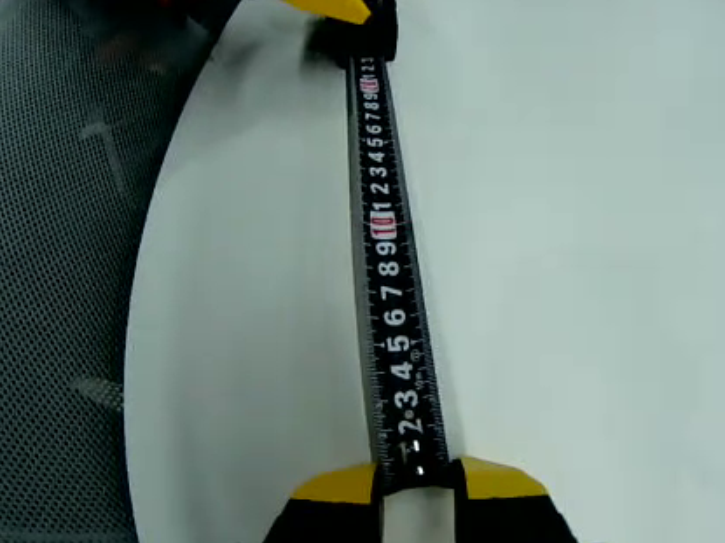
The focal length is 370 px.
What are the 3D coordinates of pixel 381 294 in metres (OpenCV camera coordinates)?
(0.007, 0.008, 0.136)

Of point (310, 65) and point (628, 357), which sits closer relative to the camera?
point (628, 357)

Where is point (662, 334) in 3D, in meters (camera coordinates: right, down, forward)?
(0.129, 0.027, 0.120)

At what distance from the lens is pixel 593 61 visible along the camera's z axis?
7.73 inches

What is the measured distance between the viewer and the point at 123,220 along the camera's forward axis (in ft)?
0.692

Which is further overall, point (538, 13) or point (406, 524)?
point (538, 13)

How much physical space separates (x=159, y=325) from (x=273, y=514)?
107 millimetres

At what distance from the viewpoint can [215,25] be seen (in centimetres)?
30.3

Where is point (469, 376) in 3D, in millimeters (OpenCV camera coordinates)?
(40, 40, 132)

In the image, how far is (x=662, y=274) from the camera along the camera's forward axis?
0.130 metres

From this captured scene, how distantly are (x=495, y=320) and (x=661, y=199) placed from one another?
11.9 centimetres

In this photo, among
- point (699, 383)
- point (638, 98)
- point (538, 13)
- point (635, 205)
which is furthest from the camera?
point (538, 13)

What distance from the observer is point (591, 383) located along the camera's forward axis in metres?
0.120

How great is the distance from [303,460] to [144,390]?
92mm

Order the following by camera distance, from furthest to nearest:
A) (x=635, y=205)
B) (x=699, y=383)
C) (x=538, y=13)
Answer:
(x=538, y=13)
(x=635, y=205)
(x=699, y=383)

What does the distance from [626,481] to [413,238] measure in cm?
13.5

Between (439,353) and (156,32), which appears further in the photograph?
(156,32)

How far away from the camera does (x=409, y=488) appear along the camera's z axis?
10.2cm

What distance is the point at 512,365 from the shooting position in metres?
0.130

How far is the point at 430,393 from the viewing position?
118 millimetres

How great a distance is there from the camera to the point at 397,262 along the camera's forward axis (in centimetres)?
14.2

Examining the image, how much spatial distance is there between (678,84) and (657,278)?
0.191 meters

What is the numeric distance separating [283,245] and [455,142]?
0.331ft
